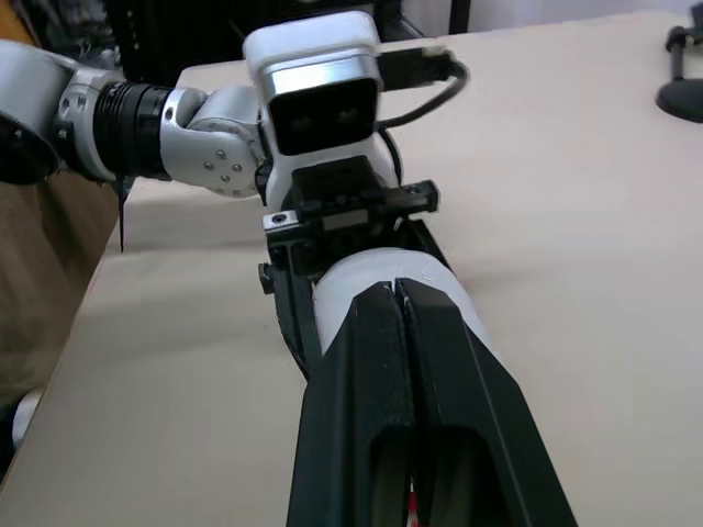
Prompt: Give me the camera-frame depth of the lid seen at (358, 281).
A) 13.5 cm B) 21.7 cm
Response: A)

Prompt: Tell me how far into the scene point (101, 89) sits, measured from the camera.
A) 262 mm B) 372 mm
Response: A)

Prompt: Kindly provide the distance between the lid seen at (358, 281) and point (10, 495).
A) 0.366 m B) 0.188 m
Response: B)

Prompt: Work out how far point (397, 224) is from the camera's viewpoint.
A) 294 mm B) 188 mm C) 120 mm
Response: B)

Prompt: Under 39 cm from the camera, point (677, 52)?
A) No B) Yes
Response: A)

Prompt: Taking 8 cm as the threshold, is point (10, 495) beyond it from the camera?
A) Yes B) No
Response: A)

